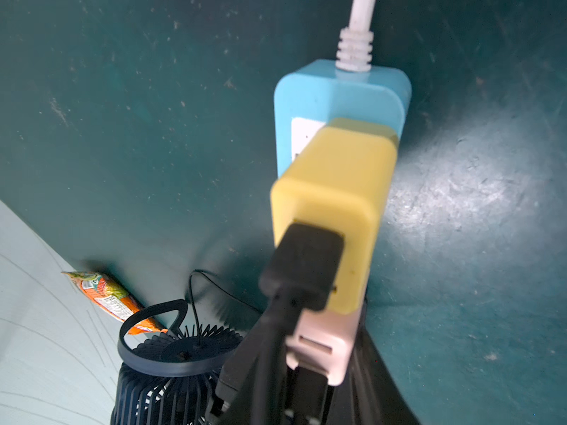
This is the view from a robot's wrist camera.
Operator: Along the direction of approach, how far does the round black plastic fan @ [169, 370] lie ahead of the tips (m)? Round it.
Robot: 0.07 metres
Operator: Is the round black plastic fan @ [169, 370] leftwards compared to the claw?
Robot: yes
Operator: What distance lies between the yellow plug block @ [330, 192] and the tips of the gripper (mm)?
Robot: 64 millimetres
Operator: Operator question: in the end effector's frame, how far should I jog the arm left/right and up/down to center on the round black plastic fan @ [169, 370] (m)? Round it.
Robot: left 0.13 metres, down 0.13 metres
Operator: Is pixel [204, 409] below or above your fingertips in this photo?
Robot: below
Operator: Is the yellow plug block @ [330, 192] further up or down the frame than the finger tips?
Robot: up
